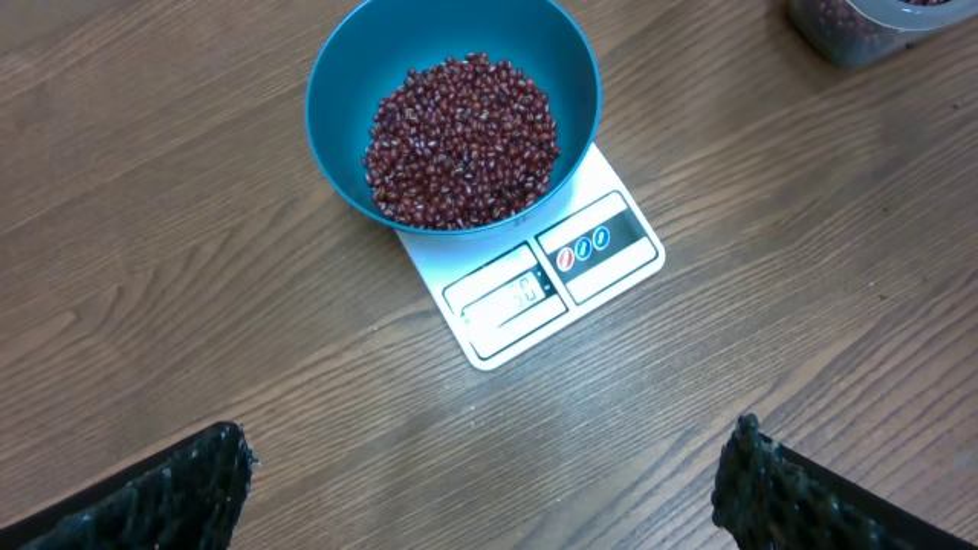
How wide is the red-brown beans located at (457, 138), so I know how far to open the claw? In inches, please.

5.1 in

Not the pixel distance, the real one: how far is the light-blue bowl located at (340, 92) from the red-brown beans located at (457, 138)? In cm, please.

7.8 cm

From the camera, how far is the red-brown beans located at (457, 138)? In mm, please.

325 mm

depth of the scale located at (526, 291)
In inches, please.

13.2 in

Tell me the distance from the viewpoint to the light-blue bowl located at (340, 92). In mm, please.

307 mm

